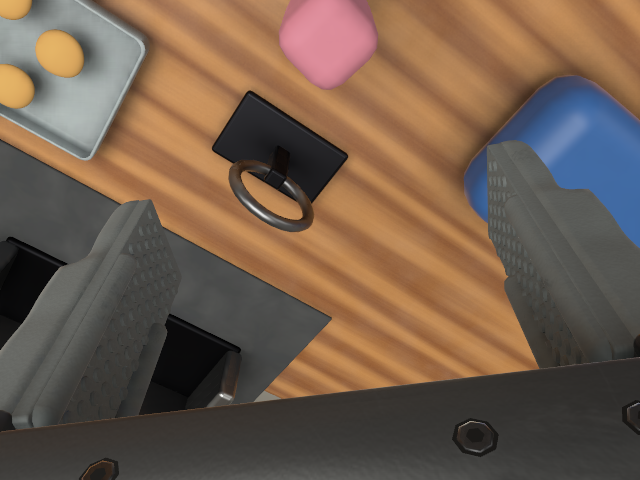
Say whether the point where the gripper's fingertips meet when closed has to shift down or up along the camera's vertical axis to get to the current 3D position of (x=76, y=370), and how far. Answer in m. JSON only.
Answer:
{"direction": "down", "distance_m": 0.030}

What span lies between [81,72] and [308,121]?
0.656 ft

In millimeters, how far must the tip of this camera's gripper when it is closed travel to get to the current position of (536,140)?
330

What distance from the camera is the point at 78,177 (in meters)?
0.53

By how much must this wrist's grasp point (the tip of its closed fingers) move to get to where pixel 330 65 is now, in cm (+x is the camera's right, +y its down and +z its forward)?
(0.5, -9.2, 15.6)

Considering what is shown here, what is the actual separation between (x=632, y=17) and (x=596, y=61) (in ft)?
0.13

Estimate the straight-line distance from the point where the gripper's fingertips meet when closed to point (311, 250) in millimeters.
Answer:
420

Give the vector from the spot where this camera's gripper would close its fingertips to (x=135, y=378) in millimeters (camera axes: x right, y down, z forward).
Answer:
(-43, 38, -29)

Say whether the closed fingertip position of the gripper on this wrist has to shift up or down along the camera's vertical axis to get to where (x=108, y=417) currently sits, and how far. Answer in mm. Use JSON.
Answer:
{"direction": "down", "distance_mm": 43}

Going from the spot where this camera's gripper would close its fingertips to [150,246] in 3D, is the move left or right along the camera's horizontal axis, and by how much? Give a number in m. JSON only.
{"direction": "left", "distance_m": 0.045}

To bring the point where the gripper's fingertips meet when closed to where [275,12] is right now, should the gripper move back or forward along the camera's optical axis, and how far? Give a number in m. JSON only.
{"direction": "forward", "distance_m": 0.289}

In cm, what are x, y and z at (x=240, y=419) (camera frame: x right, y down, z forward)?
(-1.0, 2.2, 6.7)

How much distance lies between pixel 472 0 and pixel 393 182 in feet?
0.56

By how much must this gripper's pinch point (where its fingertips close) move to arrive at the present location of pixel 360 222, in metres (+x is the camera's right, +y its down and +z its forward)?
(0.040, -0.011, 0.399)

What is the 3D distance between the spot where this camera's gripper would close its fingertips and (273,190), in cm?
38.5

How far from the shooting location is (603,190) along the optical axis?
1.437ft

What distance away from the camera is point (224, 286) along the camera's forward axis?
1.956 ft

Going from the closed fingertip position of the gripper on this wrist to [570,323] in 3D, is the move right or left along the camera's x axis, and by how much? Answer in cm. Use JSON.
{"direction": "right", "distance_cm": 3.9}

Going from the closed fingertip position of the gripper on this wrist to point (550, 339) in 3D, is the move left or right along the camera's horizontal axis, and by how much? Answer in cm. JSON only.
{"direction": "right", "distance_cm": 4.5}

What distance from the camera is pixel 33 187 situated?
0.53 metres
